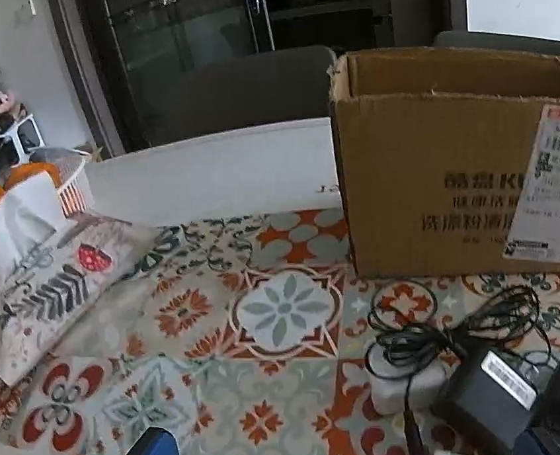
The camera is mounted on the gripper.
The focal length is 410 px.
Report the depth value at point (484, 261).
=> 287 millimeters
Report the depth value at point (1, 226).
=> 333 millimeters
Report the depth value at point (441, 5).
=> 1283 millimeters
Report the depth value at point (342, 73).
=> 314 millimeters
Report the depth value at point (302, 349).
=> 282 millimeters
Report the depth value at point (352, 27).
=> 2986 millimeters
